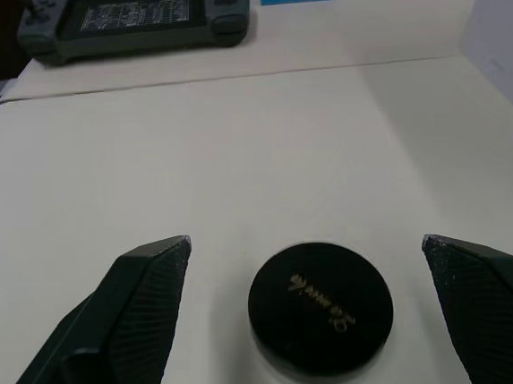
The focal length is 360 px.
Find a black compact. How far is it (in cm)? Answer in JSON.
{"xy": [320, 305], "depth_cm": 12.1}
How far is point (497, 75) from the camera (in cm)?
24.4
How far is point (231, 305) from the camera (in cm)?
13.7
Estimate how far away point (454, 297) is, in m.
0.086
